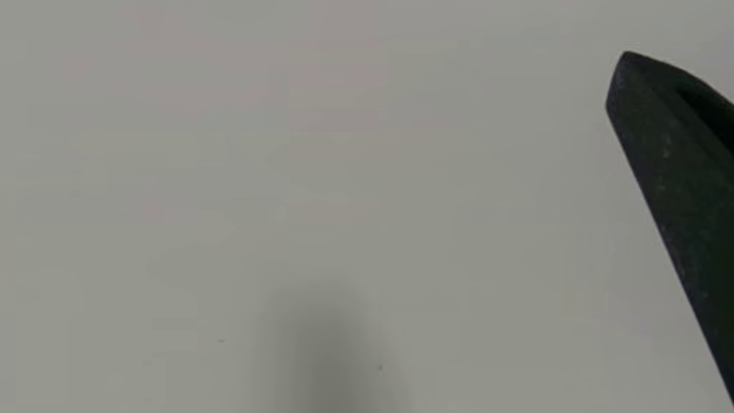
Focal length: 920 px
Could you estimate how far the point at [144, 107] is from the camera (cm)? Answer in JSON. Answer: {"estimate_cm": 23.9}
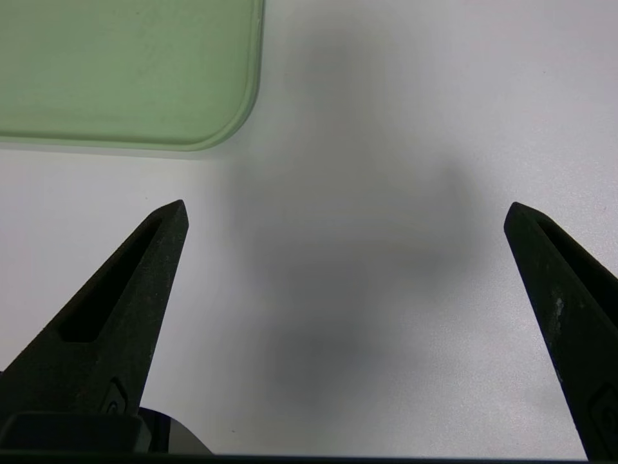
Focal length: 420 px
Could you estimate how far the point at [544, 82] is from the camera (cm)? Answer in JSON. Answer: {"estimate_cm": 17.2}
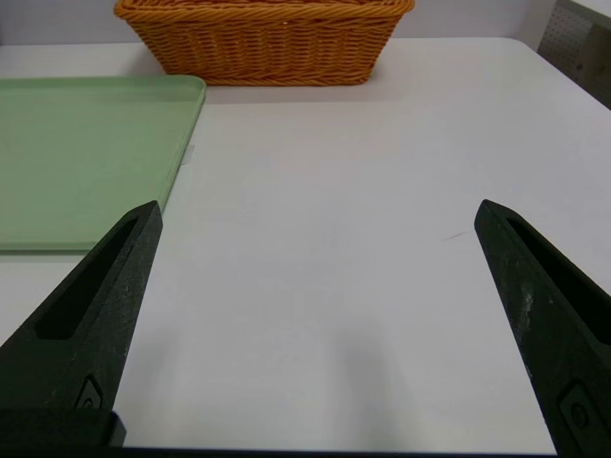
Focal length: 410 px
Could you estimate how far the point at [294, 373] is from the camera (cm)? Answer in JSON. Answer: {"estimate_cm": 20.0}
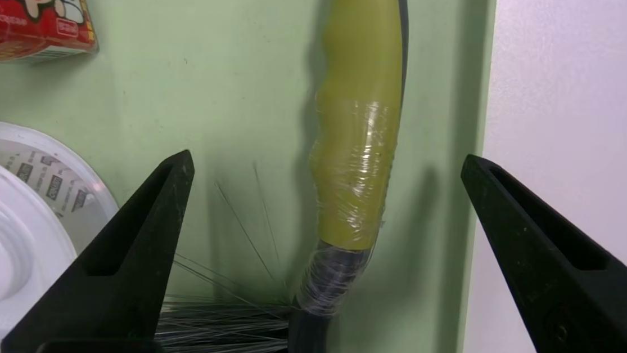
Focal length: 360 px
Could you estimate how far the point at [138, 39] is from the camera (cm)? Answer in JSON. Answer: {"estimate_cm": 13.7}
